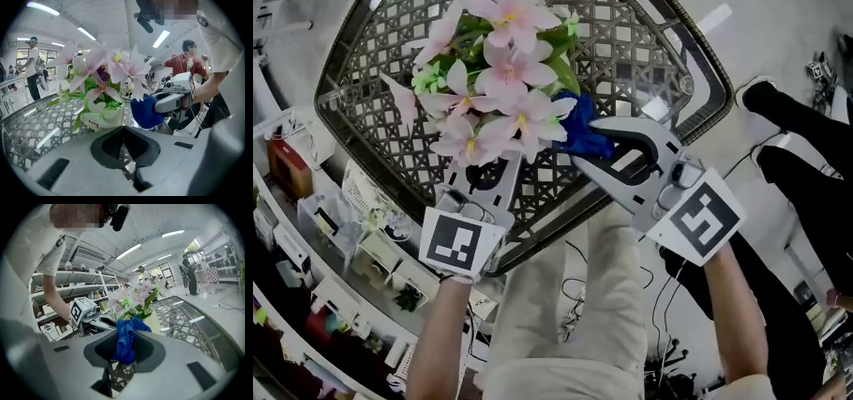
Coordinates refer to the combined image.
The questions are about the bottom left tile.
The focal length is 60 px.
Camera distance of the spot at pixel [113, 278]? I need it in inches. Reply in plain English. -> The spot at pixel [113, 278] lies at roughly 108.0 inches from the camera.
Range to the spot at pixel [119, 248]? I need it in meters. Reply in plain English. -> The spot at pixel [119, 248] is at a depth of 2.097 meters.
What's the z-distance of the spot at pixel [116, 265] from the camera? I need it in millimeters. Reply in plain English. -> The spot at pixel [116, 265] is at a depth of 3490 millimeters.
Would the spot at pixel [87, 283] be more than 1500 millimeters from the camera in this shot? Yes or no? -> yes
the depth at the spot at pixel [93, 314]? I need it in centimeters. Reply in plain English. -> In this image, the depth of the spot at pixel [93, 314] is roughly 18.8 centimeters.
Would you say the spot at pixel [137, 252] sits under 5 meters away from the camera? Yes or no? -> yes
